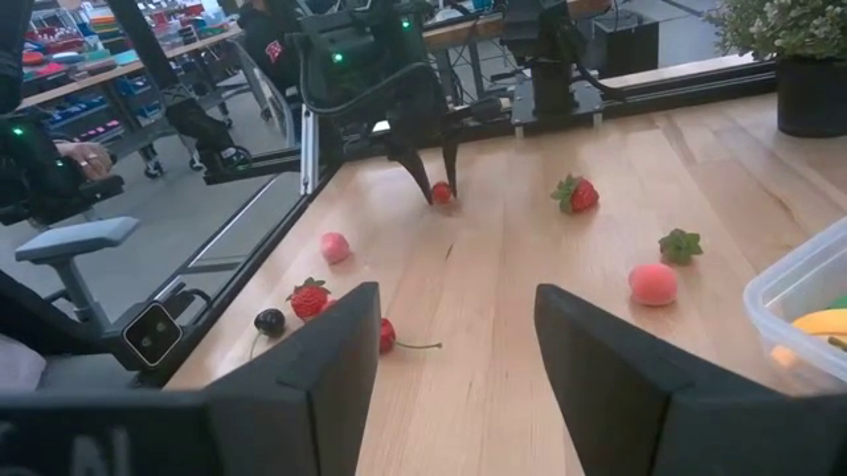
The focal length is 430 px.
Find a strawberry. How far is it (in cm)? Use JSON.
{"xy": [575, 192], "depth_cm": 42.3}
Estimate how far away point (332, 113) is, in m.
0.43
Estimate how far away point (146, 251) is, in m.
3.16
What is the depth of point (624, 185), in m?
0.45
